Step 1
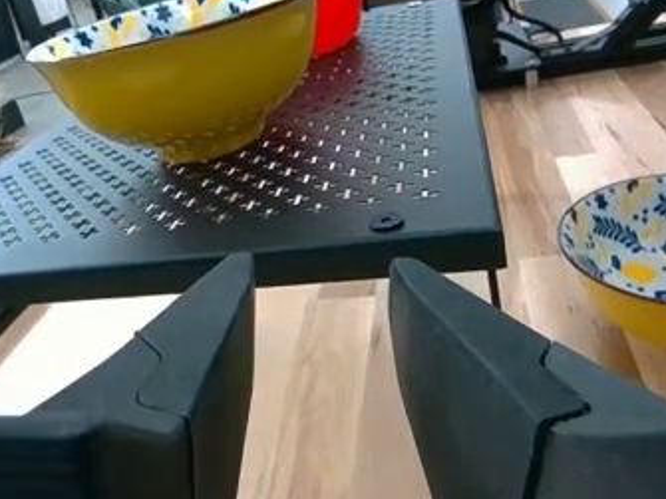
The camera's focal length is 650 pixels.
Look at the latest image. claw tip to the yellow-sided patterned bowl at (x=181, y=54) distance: 13.5 centimetres
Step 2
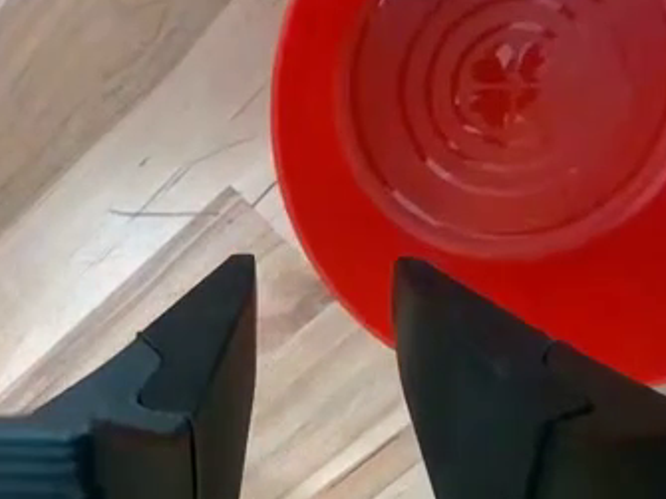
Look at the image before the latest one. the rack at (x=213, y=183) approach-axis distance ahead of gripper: 12.7 centimetres
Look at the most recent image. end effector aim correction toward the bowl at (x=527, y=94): 5.8 centimetres to the right, 1.7 centimetres up
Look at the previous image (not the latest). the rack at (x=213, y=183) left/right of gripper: left
